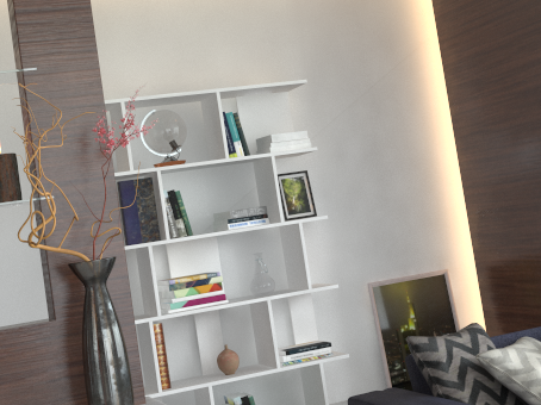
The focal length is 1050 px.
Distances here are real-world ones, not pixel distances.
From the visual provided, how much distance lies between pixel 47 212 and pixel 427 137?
3.93m

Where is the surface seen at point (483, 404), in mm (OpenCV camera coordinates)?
(667, 630, 3343)

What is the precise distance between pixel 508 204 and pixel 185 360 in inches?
73.5

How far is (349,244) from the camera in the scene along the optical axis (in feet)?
19.1

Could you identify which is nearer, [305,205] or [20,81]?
[20,81]

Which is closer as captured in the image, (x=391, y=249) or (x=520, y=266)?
(x=520, y=266)

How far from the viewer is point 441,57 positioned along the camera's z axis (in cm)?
595

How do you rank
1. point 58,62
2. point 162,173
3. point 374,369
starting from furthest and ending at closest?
point 374,369 > point 162,173 > point 58,62

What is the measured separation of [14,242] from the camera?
17.2 feet

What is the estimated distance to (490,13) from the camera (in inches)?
213

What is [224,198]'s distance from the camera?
5608 mm

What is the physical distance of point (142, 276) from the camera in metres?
5.35

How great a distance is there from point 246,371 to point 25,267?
4.00ft

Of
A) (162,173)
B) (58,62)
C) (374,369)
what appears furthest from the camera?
(374,369)

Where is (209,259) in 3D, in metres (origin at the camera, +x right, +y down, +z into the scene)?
(-0.32, 0.29, 5.53)

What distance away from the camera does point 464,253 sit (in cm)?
606

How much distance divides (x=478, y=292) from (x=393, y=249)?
0.58m

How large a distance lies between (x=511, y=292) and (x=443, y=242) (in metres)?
0.55

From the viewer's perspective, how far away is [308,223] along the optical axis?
227 inches

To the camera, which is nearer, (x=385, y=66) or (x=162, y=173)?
(x=162, y=173)

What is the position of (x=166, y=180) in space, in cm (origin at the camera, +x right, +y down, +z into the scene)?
(-54, -12, 551)

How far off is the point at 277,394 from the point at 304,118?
4.89ft

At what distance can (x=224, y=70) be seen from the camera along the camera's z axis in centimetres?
565
